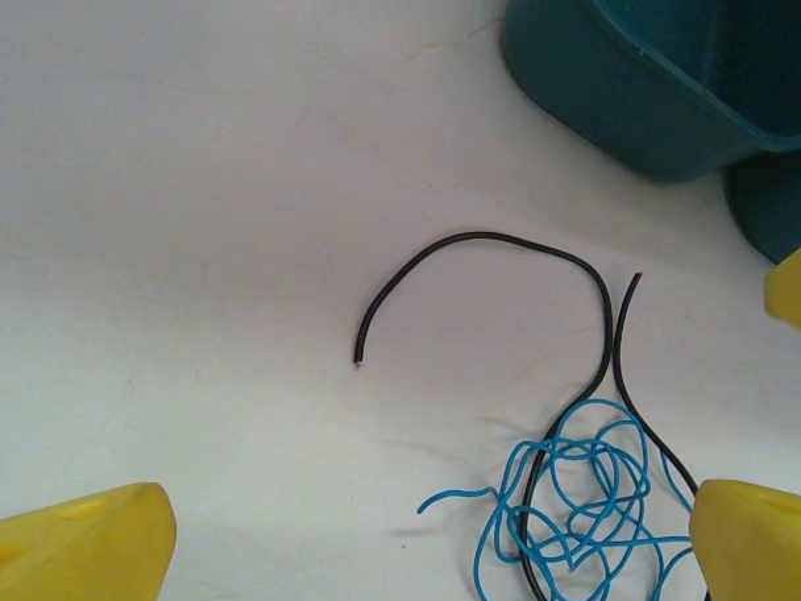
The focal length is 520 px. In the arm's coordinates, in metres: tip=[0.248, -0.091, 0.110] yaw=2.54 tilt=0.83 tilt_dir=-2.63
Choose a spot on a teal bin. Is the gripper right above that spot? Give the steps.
Teal bin: pixel (683, 86)
Going straight down, the gripper lands at: (309, 489)
Gap right in the picture ≈ 0.130 m
Gap up in the picture ≈ 0.155 m
Picture right, in the arm's axes = (cos(yaw), sin(yaw)) = (cos(2.54), sin(2.54)) = (-0.824, 0.566)
Picture up, in the arm's axes = (-sin(yaw), cos(yaw)) = (-0.566, -0.824)
Move = gap right × picture right + gap up × picture up = 0.130 × (-0.824, 0.566) + 0.155 × (-0.566, -0.824) = (-0.195, -0.054) m
Goal = tip + move = (0.248, -0.091) + (-0.195, -0.054) = (0.053, -0.145) m
Distance to move = √((-0.195)² + (-0.054)²) = 0.202 m
Lined up (within 0.02 m)? 0.202 ≥ 0.02, so no
